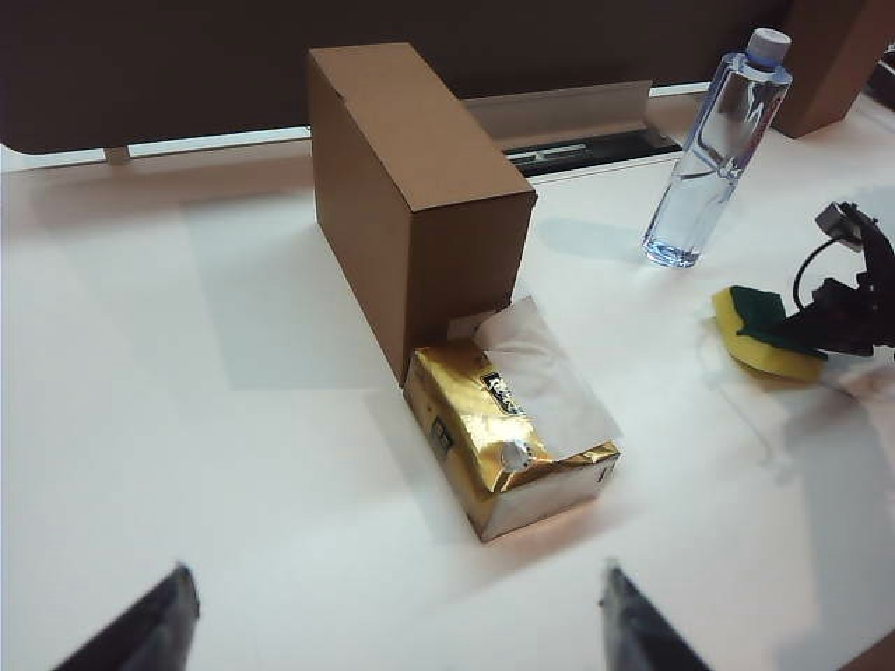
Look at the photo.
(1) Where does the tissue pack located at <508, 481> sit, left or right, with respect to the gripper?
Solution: Right.
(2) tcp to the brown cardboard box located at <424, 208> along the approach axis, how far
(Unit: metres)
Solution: Around 0.317 metres.
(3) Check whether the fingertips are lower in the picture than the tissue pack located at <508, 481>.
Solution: Yes.
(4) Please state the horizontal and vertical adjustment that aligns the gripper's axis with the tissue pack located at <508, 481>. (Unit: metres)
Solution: Right by 0.038 metres and down by 0.193 metres.
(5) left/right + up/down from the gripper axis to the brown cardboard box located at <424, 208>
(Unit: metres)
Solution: Left by 0.016 metres and down by 0.041 metres.
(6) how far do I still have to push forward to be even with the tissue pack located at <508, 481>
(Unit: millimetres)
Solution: Around 240 millimetres.
